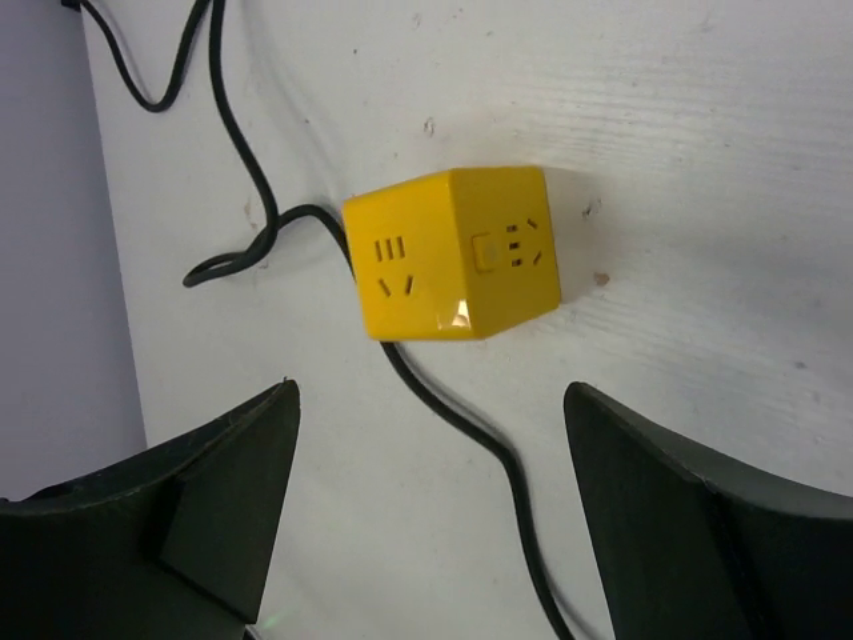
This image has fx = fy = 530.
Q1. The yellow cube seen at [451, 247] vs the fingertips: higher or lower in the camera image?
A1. Higher

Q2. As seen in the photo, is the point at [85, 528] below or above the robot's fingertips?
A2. Below

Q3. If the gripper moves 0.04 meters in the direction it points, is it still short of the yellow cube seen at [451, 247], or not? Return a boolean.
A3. True

